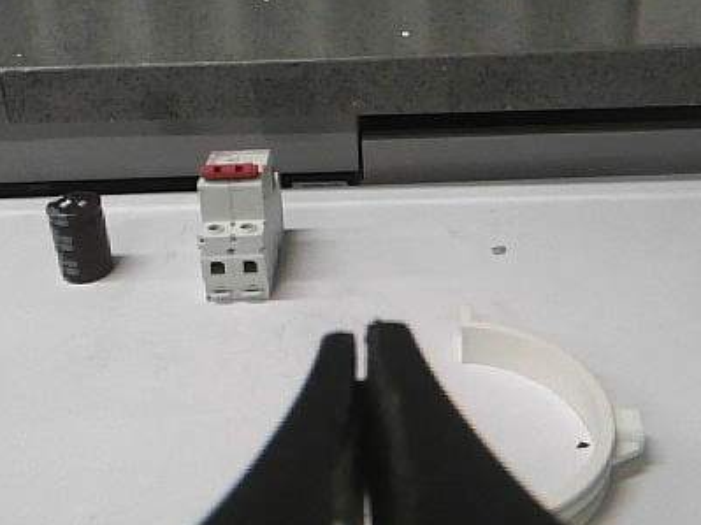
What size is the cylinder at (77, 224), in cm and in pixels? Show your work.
Real size: about 5.2 cm
Opposite edges: (71, 194), (90, 281)
Size in the image = sqrt((90 - 71)^2 + (281 - 194)^2) = 89 px
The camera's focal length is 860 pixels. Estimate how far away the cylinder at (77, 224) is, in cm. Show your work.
Depth = focal length * real size / size in the image = 860 * 5.2 / 89 = 50.2 cm
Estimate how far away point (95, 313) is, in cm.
47.5
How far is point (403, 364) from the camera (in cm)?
10.1
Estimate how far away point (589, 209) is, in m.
0.547
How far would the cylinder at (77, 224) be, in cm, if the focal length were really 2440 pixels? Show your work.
Depth = focal length * real size / size in the image = 2440 * 5.2 / 89 = 142.6 cm
